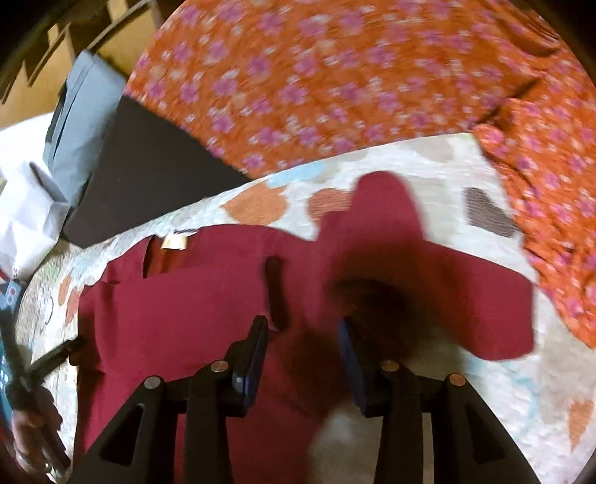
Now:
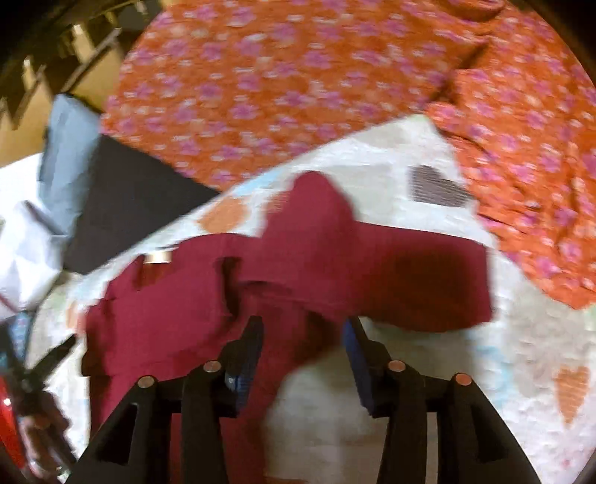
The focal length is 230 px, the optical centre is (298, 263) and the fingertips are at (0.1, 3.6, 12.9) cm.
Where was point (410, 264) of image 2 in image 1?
[467, 288]
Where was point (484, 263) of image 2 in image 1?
[529, 298]
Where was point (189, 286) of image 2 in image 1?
[215, 284]
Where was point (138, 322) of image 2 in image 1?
[146, 315]
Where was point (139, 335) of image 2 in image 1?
[147, 330]
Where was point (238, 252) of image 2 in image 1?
[282, 251]
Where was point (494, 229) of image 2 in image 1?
[537, 265]
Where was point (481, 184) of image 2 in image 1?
[528, 218]
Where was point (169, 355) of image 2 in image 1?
[186, 357]
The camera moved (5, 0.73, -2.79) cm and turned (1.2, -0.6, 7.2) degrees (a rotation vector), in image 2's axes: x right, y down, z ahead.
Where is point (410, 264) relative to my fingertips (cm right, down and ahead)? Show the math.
Match in image 1: (467, 288)
Lens distortion: too large to triangulate
Depth by eye ≈ 16.6 cm
Right of the camera ≈ 8.8 cm
Down from the camera ≈ 0.1 cm
From the fingertips = (right, down, depth) − fingertips = (8.8, 0.1, 16.6) − (0.1, 3.6, 12.9) = (8.7, -3.5, 3.7) cm
Between the fingers? no
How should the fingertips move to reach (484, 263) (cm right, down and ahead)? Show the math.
Match in image 1: (529, 298)
Lens distortion: too large to triangulate
Depth by eye ≈ 15.2 cm
Right of the camera ≈ 16.2 cm
Down from the camera ≈ 0.0 cm
From the fingertips = (right, down, depth) − fingertips = (16.2, 0.0, 15.2) − (0.1, 3.6, 12.9) = (16.1, -3.6, 2.3) cm
Between the fingers? no
